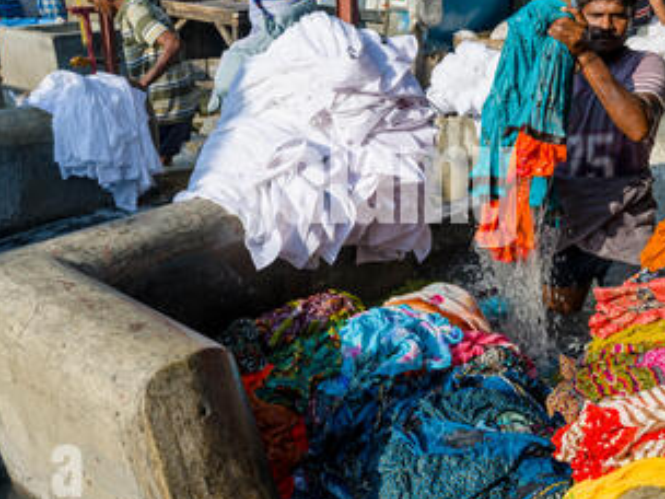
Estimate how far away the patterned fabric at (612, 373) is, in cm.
255.3
